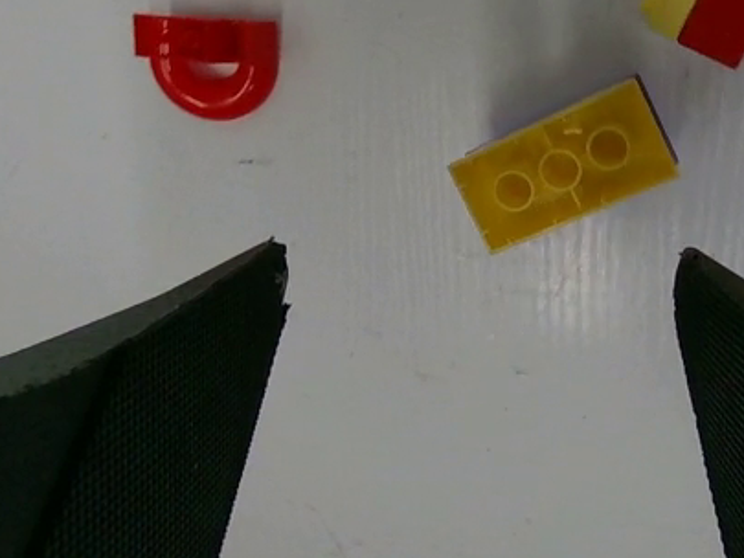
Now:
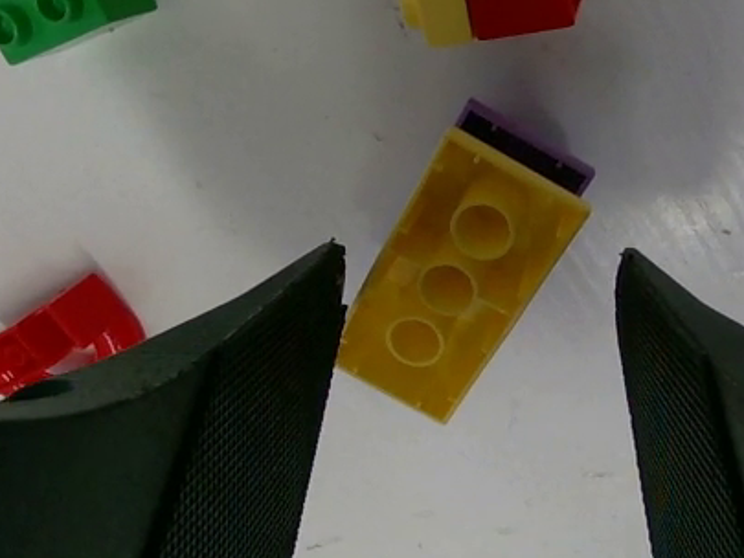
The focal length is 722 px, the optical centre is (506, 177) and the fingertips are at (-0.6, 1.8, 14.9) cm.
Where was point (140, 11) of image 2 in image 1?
out of view
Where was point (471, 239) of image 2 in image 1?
[596, 150]
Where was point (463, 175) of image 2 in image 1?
[621, 110]
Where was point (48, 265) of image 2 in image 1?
out of view
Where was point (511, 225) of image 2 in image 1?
[626, 156]
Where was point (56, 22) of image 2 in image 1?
out of view
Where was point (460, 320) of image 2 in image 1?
[551, 192]
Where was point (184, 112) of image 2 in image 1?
out of view
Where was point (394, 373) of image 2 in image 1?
[485, 204]
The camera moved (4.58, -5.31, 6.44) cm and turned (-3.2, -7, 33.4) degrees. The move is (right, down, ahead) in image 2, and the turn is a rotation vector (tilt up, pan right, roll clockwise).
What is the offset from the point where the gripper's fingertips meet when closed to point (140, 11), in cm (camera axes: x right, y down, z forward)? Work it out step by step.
Same point in image 1: out of view, so can't triangulate
Depth ≈ 17.3 cm
Right of the camera = (x − centre x) × depth / focal length = (140 − 506) × 17.3 / 722 = -8.8 cm
Down from the camera = (y − centre y) × depth / focal length = (11 − 177) × 17.3 / 722 = -4.0 cm
From the fingertips = (right, down, depth) − fingertips = (-8.8, -4.0, 17.3) − (-0.6, 1.8, 14.9) = (-8.2, -5.8, 2.4) cm
Between the fingers? no
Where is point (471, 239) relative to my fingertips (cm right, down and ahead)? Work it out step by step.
Same point in image 1: (596, 150)
Lens distortion: small
With the camera's turn undone = (596, 150) rotated by (3.2, 7, -33.4) degrees = (641, 39)
Disparity in y = 39 − 239 = -200 px
Pixels from centre = 39 − 177 = -138 px
Depth = (focal length × move down − pixels from centre × move ahead) / disparity = (722 × (-5.31) − (-138) × 6.44) / (-200) = (-3833.82 − (-888.72)) / (-200) = -2945.1 / (-200) = 14.7 cm
Right of the camera = (x − centre x) × depth / focal length = (471 − 506) × 14.7 / 722 = -0.7 cm
Down from the camera = (y − centre y) × depth / focal length = (239 − 177) × 14.7 / 722 = 1.3 cm
From the fingertips = (right, down, depth) − fingertips = (-0.7, 1.3, 14.7) − (-0.6, 1.8, 14.9) = (-0.1, -0.5, -0.2) cm
Between the fingers? yes
